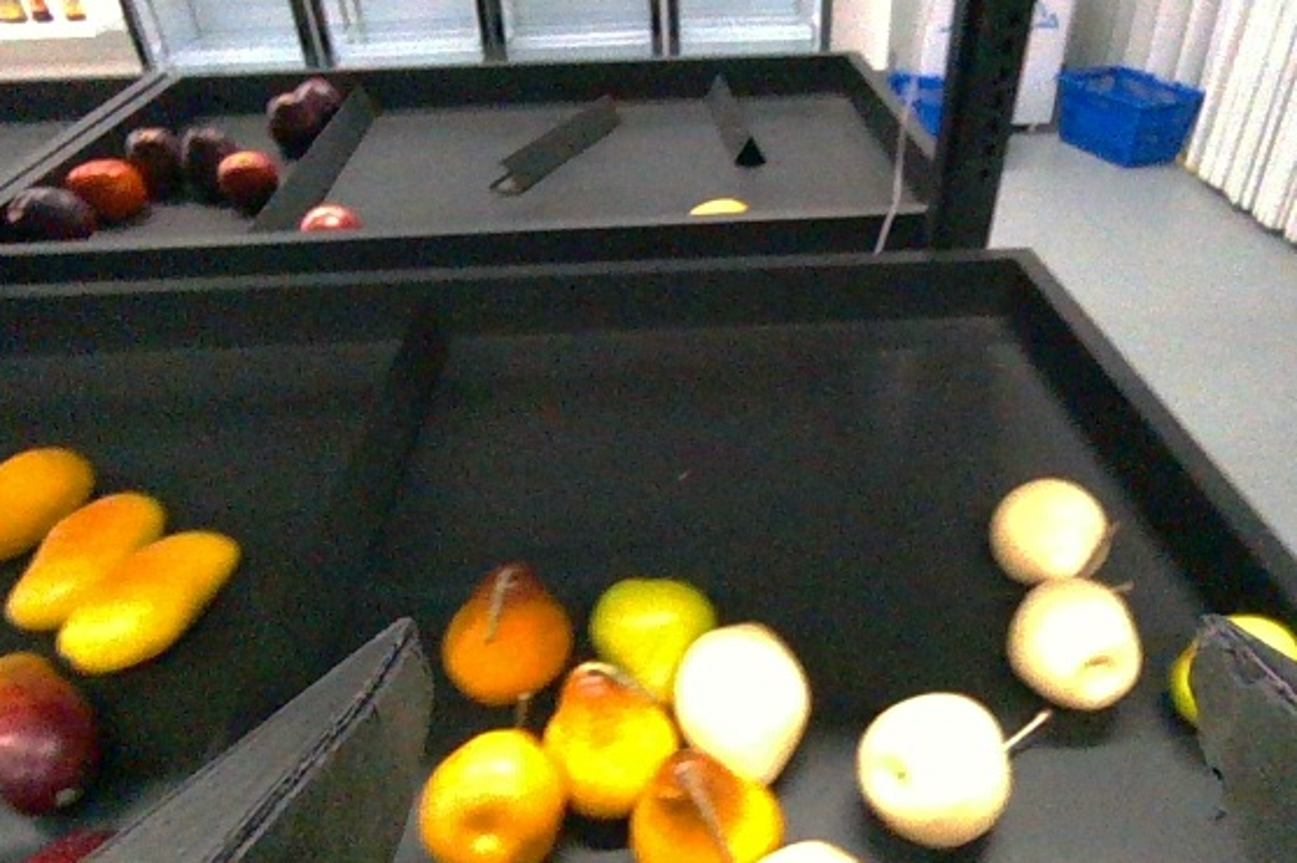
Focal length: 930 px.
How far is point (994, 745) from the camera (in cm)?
48.4
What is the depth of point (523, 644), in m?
0.564
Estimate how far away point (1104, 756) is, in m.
0.542
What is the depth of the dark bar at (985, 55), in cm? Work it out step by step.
Real size ~ 6.8 cm
Edge pixels: (949, 50), (1021, 60)
Apparent size = sqrt((1021 - 949)**2 + (60 - 50)**2) = 73 px
Distance from the camera = focal length * real size / apparent size = 930 * 6.8 / 73 = 86.6 cm
